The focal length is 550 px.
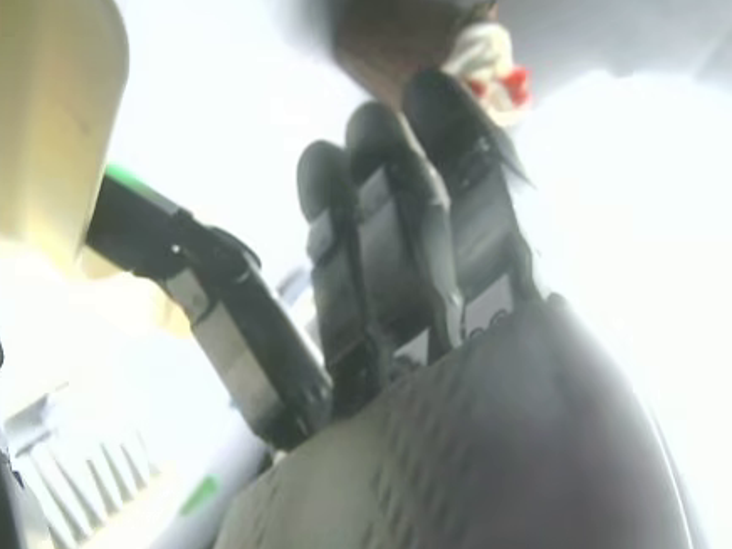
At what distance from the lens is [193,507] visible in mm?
558

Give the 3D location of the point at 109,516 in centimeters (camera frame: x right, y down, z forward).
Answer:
(-13.4, 12.7, 27.8)

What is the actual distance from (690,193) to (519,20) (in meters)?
0.128

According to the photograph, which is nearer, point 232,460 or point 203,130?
point 203,130

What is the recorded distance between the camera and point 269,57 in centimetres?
21.8

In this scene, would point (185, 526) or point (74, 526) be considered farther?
point (185, 526)

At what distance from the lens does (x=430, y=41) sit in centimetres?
21.7

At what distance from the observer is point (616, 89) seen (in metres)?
0.283

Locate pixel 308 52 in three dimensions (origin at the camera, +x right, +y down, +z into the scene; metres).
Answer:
(-0.024, -0.092, 0.236)

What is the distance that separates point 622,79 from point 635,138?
0.112 ft

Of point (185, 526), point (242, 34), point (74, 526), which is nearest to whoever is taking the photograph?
point (242, 34)

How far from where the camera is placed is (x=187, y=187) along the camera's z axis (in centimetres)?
23.1

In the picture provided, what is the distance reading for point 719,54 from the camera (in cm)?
24.5

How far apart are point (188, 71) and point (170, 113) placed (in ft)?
0.052

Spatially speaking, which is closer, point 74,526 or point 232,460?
point 74,526

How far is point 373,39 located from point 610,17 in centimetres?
11.6

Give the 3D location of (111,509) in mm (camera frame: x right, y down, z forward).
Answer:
(-133, 123, 277)

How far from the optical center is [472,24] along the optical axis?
0.215m

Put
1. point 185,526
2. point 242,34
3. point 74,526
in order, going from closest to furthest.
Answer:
point 242,34 < point 74,526 < point 185,526

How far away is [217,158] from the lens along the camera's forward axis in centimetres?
23.5

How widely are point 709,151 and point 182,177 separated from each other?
249 millimetres

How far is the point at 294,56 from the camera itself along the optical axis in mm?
229

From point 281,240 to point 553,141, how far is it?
0.169m
